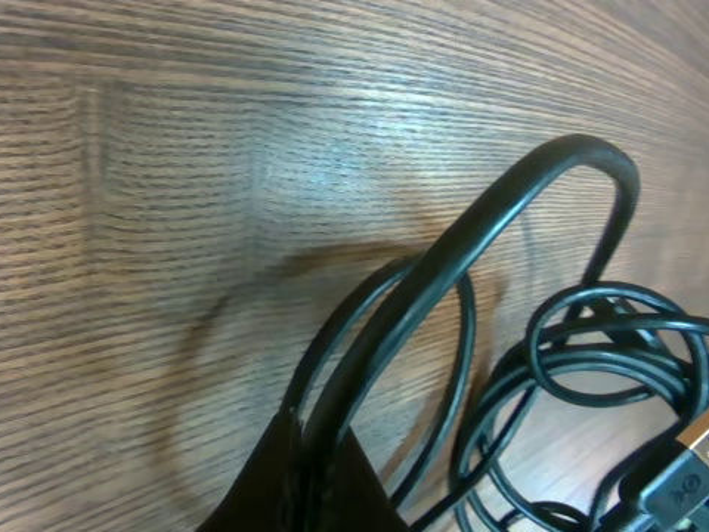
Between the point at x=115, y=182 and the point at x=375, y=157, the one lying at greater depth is the point at x=375, y=157.
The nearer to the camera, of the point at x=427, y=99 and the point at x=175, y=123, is the point at x=175, y=123.
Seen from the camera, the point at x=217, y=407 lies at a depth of 123 mm.
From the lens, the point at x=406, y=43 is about 132 mm away.
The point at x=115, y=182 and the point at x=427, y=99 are 93 mm apart.
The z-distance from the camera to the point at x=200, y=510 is 129 mm.
